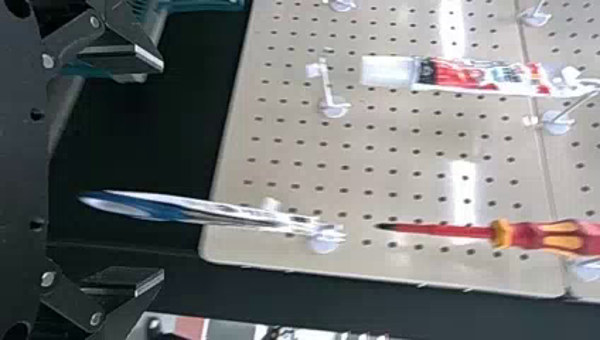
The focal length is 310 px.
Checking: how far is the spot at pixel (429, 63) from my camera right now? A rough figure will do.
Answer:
The distance between the lens and the spot at pixel (429, 63) is 32 cm.
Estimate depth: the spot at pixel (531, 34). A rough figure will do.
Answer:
The estimated depth of the spot at pixel (531, 34) from the camera is 45 cm.
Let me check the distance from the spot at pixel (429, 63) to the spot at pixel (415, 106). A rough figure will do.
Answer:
A string stretched from the spot at pixel (429, 63) to the spot at pixel (415, 106) would measure 11 cm.
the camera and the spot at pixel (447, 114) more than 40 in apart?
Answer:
No.
